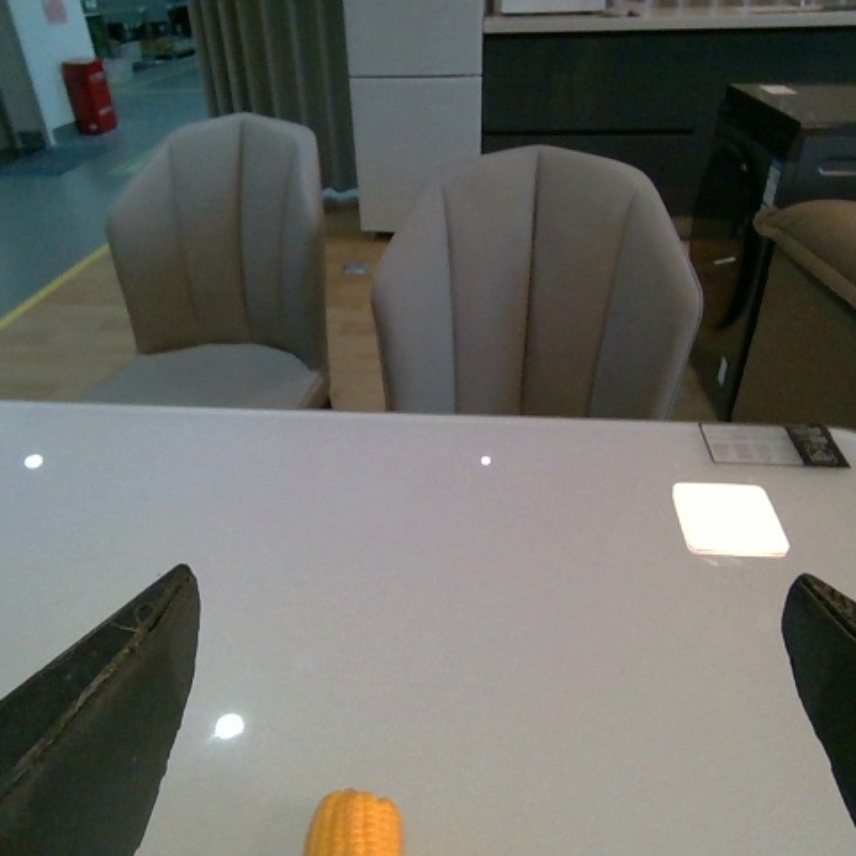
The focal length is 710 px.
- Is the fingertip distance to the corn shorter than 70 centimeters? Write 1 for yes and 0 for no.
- 1
